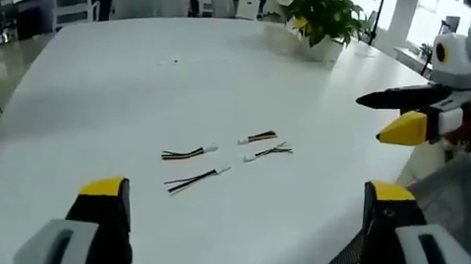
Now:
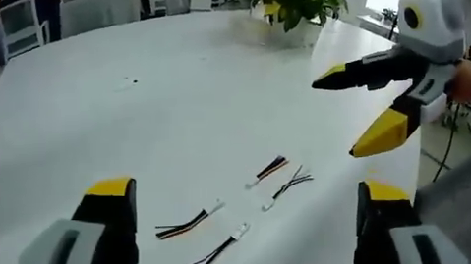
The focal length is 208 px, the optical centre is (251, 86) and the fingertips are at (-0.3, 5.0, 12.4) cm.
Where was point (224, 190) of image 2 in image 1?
[220, 139]
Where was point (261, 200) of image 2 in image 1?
[245, 154]
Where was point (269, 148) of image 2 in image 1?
[266, 124]
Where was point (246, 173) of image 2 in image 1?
[241, 133]
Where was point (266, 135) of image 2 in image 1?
[267, 116]
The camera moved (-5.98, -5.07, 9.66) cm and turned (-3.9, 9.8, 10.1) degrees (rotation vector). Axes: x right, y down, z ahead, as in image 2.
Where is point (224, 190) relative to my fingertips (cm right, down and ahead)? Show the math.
Same point in image 1: (220, 139)
Lens distortion: too large to triangulate
Depth: about 24.1 cm
Right of the camera: about -3.5 cm
Down from the camera: about 13.3 cm
From the fingertips = (right, down, depth) - fingertips = (-3.5, 13.3, 24.1) - (-0.3, 5.0, 12.4) = (-3.2, 8.3, 11.7) cm
Would the fingertips close on that exact spot? no
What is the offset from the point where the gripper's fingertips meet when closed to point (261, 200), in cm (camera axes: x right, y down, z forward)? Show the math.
Same point in image 1: (245, 154)
Lens distortion: too large to triangulate
Depth: about 23.4 cm
Right of the camera: about 1.2 cm
Down from the camera: about 14.5 cm
From the fingertips = (right, down, depth) - fingertips = (1.2, 14.5, 23.4) - (-0.3, 5.0, 12.4) = (1.5, 9.5, 11.0) cm
Would the fingertips close on that exact spot? no
